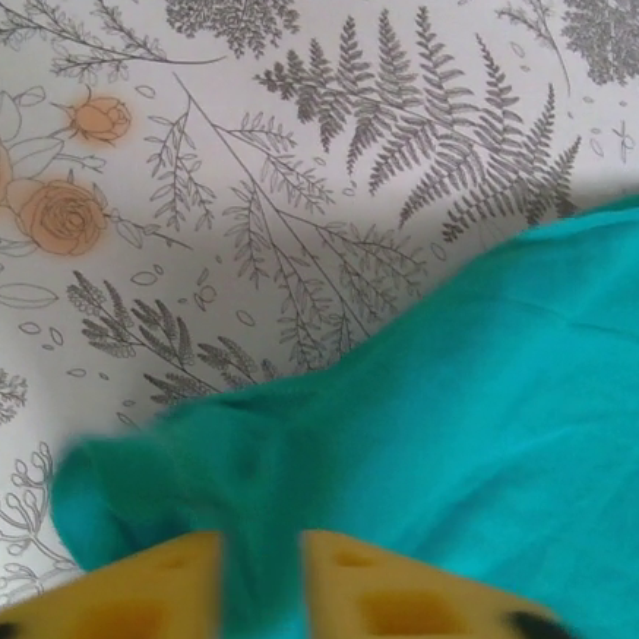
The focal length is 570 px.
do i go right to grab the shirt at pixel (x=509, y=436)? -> yes
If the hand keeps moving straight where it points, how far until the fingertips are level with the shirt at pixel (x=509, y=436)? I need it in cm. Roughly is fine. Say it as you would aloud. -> eleven centimetres
